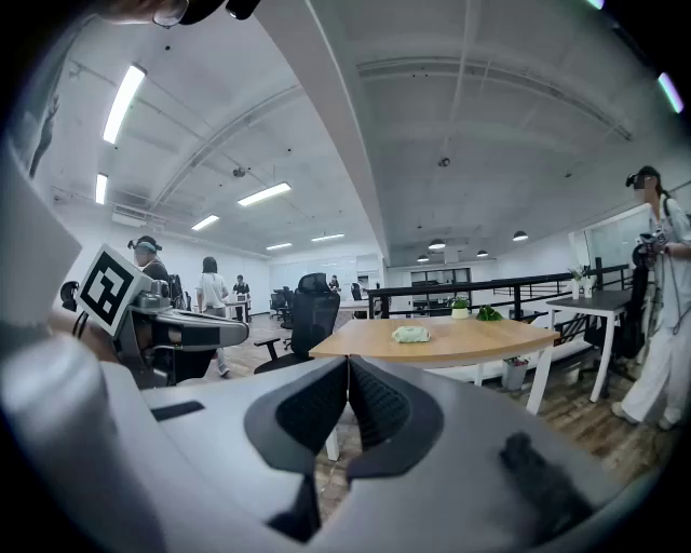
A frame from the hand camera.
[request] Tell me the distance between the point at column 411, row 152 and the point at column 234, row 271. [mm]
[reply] 6540 millimeters
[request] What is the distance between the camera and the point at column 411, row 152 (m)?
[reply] 2.542 meters
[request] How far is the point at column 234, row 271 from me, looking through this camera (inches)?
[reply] 212.8 inches
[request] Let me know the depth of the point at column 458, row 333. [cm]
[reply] 77.9 centimeters
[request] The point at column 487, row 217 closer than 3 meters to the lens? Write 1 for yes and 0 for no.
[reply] 0
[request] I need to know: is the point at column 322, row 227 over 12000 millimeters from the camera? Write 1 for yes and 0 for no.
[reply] 0
